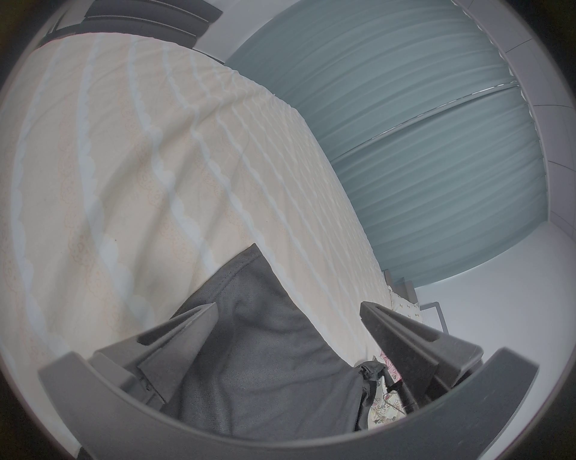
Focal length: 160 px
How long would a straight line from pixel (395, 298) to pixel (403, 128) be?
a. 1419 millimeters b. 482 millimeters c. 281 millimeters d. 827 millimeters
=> a
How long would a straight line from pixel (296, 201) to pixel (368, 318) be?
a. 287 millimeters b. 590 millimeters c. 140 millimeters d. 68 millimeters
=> a
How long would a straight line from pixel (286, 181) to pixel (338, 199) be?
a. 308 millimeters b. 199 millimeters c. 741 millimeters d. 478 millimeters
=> d
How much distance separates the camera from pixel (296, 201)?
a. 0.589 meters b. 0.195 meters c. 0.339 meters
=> c
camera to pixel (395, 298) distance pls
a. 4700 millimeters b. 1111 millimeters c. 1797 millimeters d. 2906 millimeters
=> b
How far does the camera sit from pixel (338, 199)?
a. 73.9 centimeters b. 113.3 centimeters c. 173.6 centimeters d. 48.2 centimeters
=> a
